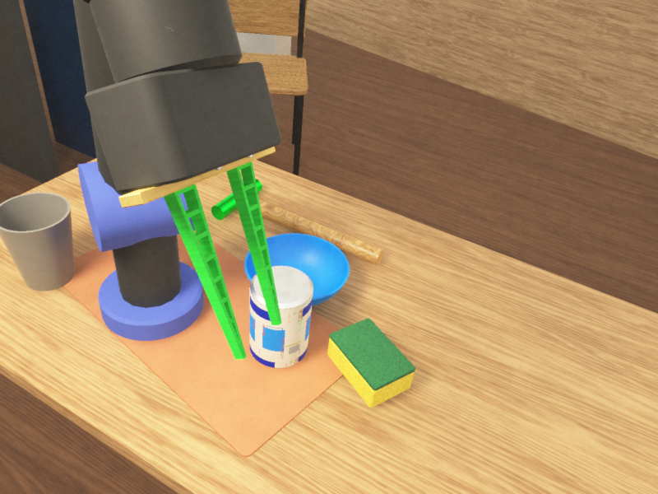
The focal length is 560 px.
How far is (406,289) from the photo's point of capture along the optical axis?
83.2 cm

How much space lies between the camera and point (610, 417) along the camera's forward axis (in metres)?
0.680

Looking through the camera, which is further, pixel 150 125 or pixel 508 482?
pixel 508 482

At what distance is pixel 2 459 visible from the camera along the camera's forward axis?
1.435 m

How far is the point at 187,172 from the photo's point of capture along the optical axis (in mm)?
278

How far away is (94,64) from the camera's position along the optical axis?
484mm

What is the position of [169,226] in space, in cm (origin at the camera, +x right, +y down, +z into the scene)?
(-18.1, -2.3, 63.3)

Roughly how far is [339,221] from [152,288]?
0.370 meters

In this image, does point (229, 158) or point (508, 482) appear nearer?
point (229, 158)

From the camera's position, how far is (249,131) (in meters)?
0.329

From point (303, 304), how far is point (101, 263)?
0.355m

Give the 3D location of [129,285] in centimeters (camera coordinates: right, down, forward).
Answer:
(-24.4, 4.7, 68.1)

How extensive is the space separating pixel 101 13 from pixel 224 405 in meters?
0.466

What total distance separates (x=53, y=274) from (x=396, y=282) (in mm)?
482

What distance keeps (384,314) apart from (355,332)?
0.101 metres

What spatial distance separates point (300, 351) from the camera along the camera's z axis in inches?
26.88

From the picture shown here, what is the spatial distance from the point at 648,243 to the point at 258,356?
7.828 feet

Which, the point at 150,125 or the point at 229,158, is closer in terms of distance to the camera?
the point at 150,125

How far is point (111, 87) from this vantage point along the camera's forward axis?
0.271 meters

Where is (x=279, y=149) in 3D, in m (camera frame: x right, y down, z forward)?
(-0.258, -0.506, 2.885)

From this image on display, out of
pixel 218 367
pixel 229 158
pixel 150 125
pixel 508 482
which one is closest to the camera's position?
pixel 150 125

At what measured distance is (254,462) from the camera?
0.590m

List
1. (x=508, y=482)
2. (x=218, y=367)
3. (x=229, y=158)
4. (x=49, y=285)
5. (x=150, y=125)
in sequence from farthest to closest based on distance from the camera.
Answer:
(x=49, y=285)
(x=218, y=367)
(x=508, y=482)
(x=229, y=158)
(x=150, y=125)
